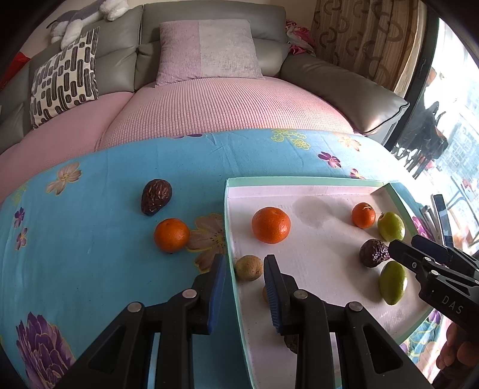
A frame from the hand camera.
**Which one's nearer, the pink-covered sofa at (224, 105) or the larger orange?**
larger orange

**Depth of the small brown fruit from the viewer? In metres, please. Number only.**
0.152

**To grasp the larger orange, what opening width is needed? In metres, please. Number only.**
0.039

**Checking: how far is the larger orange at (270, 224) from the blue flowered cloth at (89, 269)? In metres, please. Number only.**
0.204

